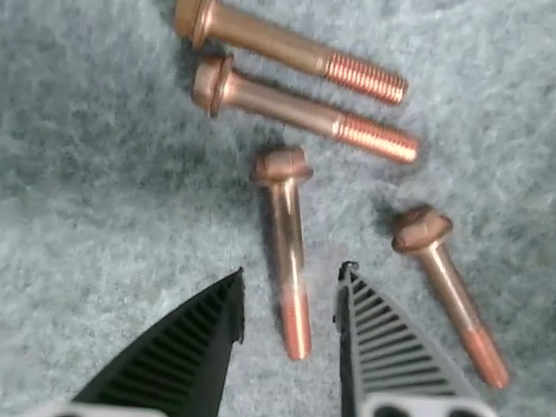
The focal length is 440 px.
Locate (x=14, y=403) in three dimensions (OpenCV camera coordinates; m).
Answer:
(-0.102, 0.075, 0.165)

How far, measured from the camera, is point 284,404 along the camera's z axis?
16.6 centimetres

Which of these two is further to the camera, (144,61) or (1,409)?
(1,409)

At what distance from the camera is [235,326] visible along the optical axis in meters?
0.121

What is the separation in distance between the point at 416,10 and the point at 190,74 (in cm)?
7.6

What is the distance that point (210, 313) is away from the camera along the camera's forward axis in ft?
0.365

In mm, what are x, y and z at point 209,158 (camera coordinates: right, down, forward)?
(-24, -17, 149)

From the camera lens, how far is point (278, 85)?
14.5 centimetres

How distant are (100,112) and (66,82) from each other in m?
0.014

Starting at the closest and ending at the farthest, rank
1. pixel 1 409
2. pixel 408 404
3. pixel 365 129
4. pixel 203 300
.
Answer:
pixel 408 404, pixel 203 300, pixel 365 129, pixel 1 409

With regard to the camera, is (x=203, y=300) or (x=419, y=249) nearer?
(x=203, y=300)

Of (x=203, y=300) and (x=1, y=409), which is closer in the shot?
(x=203, y=300)

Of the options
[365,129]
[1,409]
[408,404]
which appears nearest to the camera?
[408,404]

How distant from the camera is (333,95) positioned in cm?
14.6

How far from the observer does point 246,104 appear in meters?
0.137

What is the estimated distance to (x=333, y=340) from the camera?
16.1 centimetres

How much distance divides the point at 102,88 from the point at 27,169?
39 millimetres

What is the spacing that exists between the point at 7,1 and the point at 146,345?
0.122 meters

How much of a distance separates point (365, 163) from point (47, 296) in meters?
0.124

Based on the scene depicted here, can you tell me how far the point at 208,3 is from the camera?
0.129 metres

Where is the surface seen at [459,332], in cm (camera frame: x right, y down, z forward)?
(6.5, 4.4, 15.6)

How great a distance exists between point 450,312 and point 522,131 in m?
0.066

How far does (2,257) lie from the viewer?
15.5 cm
